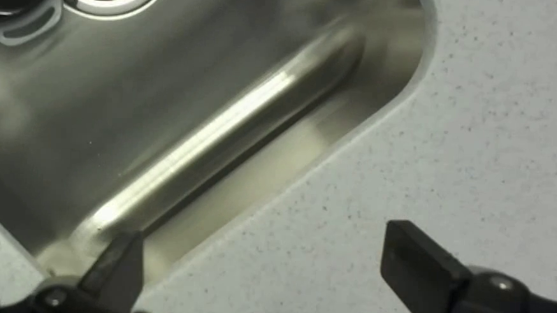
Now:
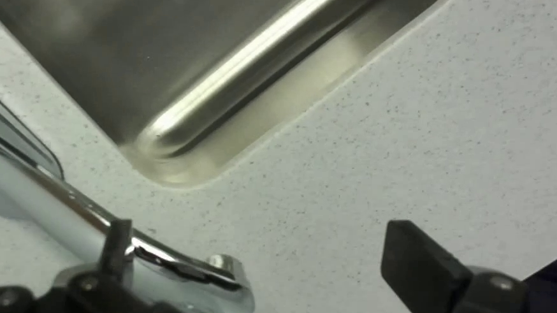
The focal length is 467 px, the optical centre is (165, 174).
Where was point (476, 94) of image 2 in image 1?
[449, 199]
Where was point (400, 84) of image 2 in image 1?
[361, 187]
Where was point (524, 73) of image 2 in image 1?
[502, 177]
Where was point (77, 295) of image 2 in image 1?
on the gripper
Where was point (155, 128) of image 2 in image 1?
[96, 221]
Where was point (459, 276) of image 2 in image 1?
on the gripper
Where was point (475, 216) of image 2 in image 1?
out of view
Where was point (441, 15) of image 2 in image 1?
[403, 112]
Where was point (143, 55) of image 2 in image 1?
[84, 141]
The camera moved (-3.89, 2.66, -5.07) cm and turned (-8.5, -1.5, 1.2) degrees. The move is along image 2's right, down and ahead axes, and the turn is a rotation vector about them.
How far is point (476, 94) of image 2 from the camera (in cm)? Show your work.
Match in image 1: (449, 199)
Lens distortion: small
Without the rotation = (449, 199) rotated by (8.5, 1.5, -1.2) degrees = (467, 123)
Disparity in y = 123 − 94 = 29 px
Pixels from centre = 123 − 174 = -51 px
Depth = (focal length × move down − pixels from centre × move ahead) / disparity = (467 × 2.66 − (-51) × (-5.07)) / 29 = (1242.22 − 258.57) / 29 = 983.65 / 29 = 33.9 cm
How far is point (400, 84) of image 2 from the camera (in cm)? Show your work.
Match in image 1: (361, 187)
Lens distortion: small
Without the rotation = (361, 187) rotated by (8.5, 1.5, -1.2) degrees = (377, 113)
Disparity in y = 113 − 84 = 29 px
Pixels from centre = 113 − 174 = -61 px
Depth = (focal length × move down − pixels from centre × move ahead) / disparity = (467 × 2.66 − (-61) × (-5.07)) / 29 = (1242.22 − 309.27) / 29 = 932.95 / 29 = 32.2 cm
